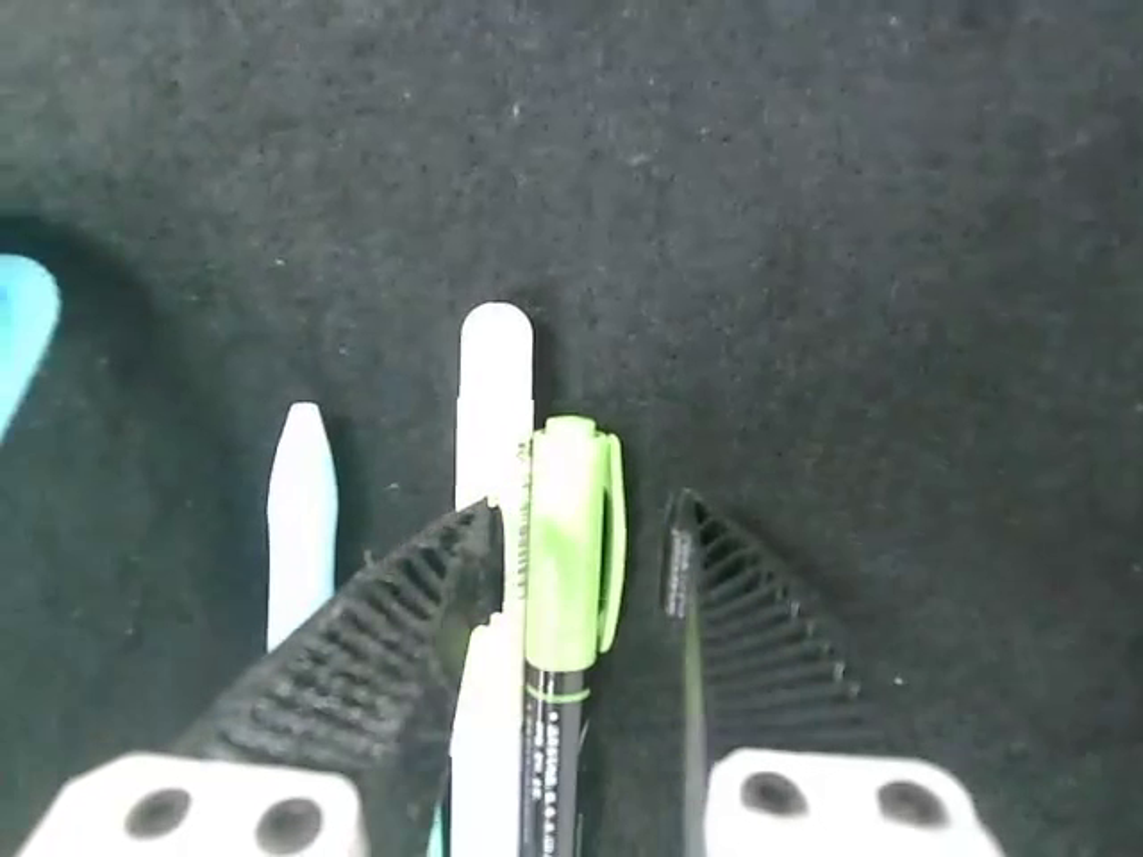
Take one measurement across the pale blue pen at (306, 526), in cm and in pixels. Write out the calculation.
Physical size ≈ 1.1 cm
Endpoints: (268, 526), (336, 526)
Size in the image = 336 - 268 = 68 px
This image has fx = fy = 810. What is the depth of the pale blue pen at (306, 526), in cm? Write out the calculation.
Depth = focal length × physical size / size in the image = 810 × 1.1 / 68 = 13.1 cm
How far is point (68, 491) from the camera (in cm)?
15.0
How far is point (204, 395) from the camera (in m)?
0.14
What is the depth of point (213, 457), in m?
0.15
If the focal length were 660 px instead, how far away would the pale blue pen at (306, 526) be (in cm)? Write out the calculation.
Depth = focal length × physical size / size in the image = 660 × 1.1 / 68 = 10.7 cm
